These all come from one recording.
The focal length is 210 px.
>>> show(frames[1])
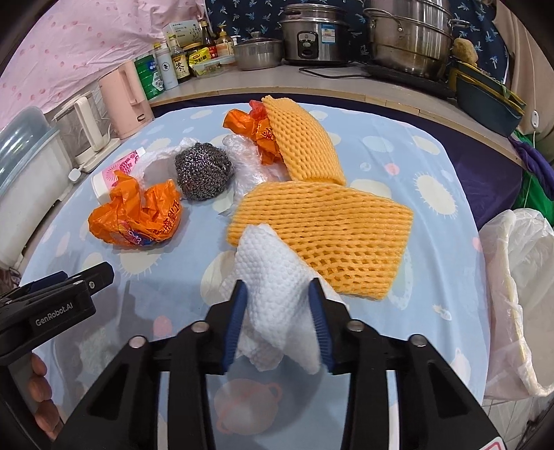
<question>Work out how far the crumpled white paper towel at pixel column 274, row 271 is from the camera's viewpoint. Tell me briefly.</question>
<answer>Roughly 0.114 metres.</answer>
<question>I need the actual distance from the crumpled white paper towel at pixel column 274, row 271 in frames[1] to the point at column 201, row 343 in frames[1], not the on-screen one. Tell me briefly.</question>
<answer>roughly 0.057 metres</answer>
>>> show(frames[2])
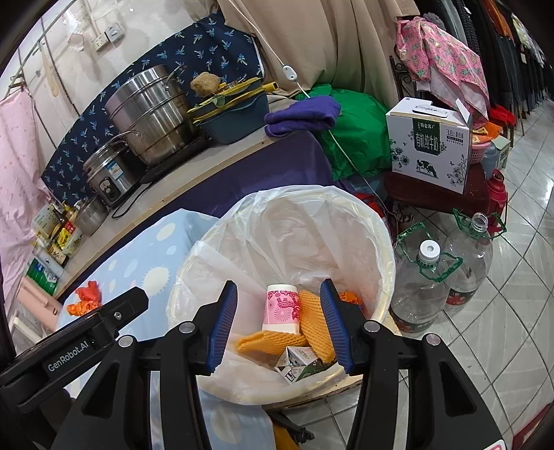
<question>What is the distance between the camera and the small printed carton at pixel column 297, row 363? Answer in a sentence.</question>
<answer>The small printed carton at pixel column 297, row 363 sits about 0.244 metres away.</answer>
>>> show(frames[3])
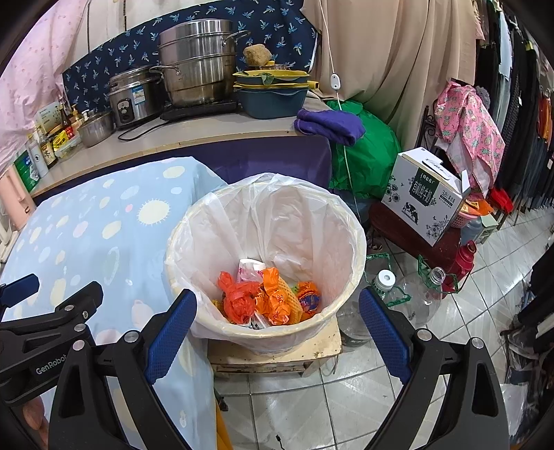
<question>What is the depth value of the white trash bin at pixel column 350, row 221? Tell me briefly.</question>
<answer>Maybe 0.281 metres.</answer>
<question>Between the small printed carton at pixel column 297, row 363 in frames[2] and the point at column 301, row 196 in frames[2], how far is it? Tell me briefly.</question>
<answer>Somewhere around 0.221 metres.</answer>
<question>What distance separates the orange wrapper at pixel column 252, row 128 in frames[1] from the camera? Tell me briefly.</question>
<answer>Roughly 0.222 metres from the viewpoint.</answer>
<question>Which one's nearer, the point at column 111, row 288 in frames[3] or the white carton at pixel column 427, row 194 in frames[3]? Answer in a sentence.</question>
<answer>That's the point at column 111, row 288 in frames[3].</answer>
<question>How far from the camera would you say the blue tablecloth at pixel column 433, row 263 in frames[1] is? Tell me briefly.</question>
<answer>Roughly 0.153 metres.</answer>
